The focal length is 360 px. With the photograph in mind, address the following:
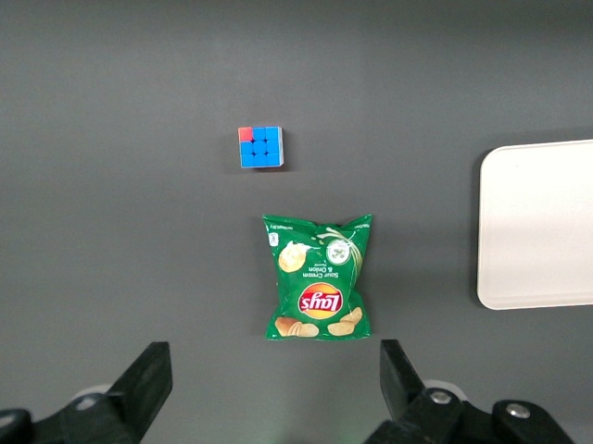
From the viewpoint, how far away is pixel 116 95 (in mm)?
530

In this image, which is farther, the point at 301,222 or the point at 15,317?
the point at 15,317

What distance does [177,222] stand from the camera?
57.1 cm

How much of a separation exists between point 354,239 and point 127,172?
1.193ft

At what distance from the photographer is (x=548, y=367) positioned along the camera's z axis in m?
0.61

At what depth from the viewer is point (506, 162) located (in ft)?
1.76

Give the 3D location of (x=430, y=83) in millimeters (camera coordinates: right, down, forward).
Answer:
(191, -209, 520)

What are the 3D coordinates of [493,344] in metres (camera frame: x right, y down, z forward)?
(0.330, 0.200, 0.607)

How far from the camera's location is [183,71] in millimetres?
522

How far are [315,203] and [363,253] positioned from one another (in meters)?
0.11

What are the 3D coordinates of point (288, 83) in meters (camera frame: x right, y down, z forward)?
(-0.015, -0.210, 0.524)

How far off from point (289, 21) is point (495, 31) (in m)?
0.29

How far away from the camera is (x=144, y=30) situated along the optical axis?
1.676 feet

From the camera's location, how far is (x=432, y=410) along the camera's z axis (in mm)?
92

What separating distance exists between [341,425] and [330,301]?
268 mm

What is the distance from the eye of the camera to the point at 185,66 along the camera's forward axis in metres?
0.52

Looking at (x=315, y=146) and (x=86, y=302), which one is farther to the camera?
(x=86, y=302)

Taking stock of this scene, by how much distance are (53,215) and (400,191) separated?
1.808ft

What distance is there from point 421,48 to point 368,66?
0.08m

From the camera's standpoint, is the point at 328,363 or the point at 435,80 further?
the point at 328,363

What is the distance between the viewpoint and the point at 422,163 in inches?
21.43
